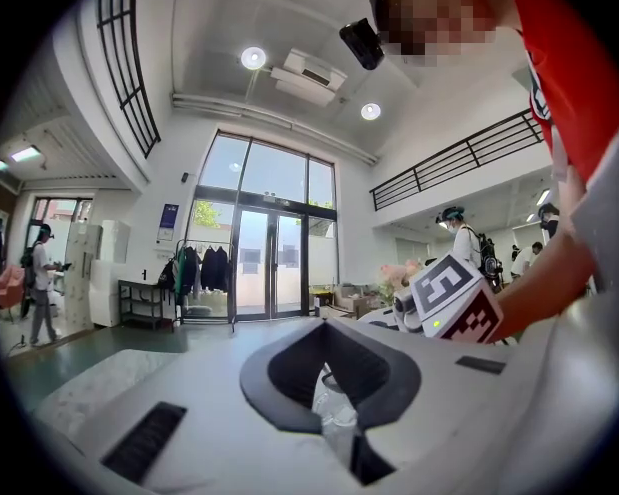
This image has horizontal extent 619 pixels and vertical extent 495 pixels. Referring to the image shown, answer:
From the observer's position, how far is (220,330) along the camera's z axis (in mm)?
2164

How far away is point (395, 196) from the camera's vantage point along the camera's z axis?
3933 millimetres

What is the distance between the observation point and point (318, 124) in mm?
3817

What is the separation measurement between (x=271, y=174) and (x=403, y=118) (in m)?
4.454

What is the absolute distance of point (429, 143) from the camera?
2.838 metres

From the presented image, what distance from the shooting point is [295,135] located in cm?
367.9

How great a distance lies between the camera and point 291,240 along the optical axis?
11.765ft

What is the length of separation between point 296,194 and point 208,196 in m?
2.113

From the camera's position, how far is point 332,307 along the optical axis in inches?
118.41

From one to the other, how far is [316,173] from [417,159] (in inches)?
114.69

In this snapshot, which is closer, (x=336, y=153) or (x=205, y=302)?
(x=205, y=302)

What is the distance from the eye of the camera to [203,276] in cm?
240.9

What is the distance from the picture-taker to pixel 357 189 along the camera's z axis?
440.9 cm

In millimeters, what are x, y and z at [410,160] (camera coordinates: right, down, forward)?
(2824, -2464, 3401)

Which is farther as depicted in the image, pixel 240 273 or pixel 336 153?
pixel 336 153

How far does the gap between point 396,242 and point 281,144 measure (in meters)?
4.900

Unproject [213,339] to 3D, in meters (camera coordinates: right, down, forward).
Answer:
(-1.413, 1.345, 1.808)

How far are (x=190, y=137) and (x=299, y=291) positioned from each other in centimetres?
438.8

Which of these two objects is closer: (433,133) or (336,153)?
(433,133)

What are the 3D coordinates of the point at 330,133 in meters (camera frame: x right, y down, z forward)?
(0.622, -3.518, 3.967)

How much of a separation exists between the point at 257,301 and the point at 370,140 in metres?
6.197
